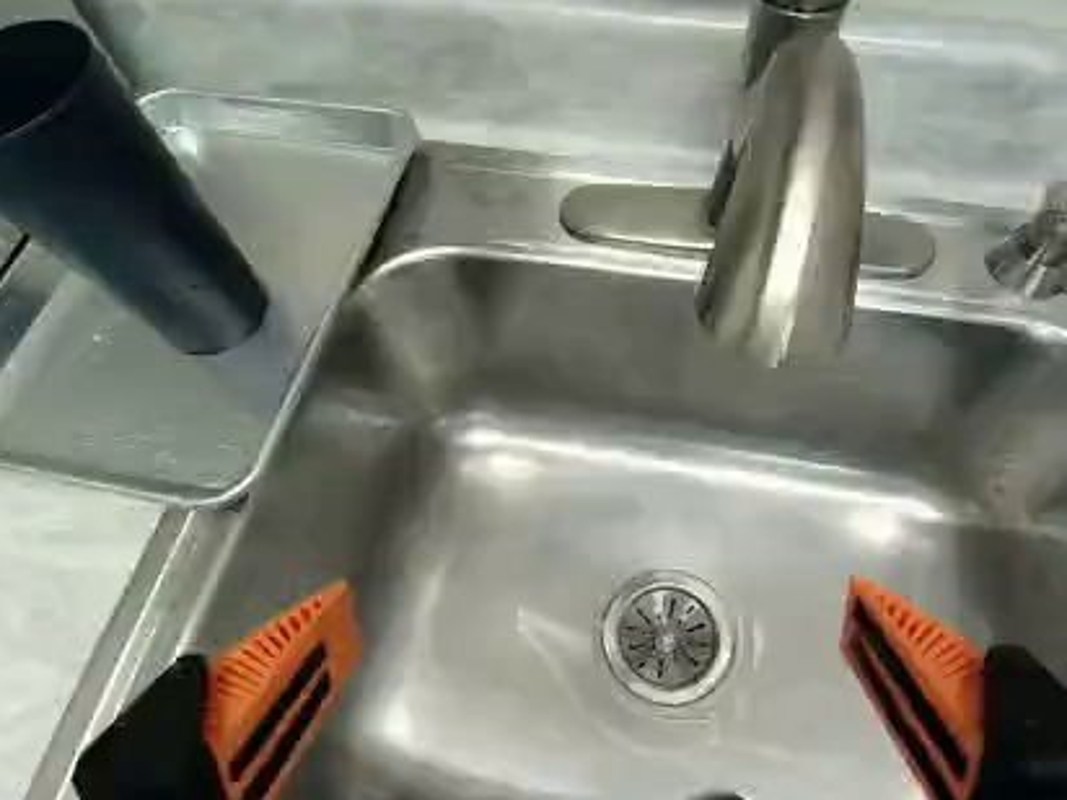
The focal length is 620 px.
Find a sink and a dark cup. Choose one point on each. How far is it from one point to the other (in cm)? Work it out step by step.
Sink: pixel (482, 614), depth ≈ 54.4 cm
Dark cup: pixel (102, 195), depth ≈ 29.2 cm
Difference across the image ≈ 29.8 cm
Depth difference = 54.4 - 29.2 = 25.2 cm
Distance = √(difference across the image² + depth difference²) = √(29.8² + 25.2²) = 39.0 cm
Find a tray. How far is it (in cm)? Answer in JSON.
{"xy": [102, 402], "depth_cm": 39.2}
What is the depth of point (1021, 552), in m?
0.470
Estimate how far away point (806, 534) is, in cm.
56.4
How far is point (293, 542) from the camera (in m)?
0.403
